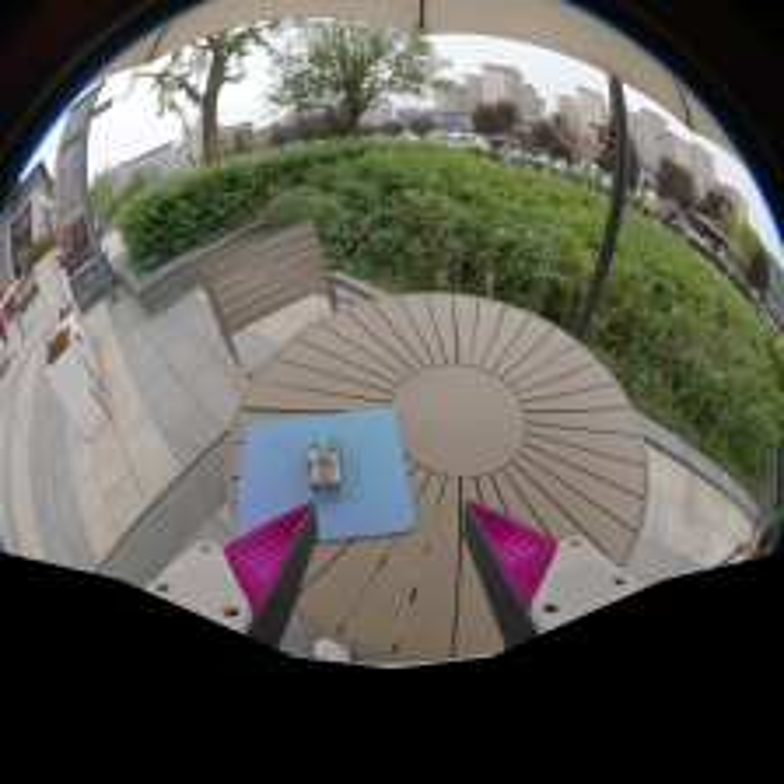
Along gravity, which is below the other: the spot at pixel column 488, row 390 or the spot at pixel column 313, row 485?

The spot at pixel column 488, row 390 is lower.

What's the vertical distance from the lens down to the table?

It's 414 mm up.

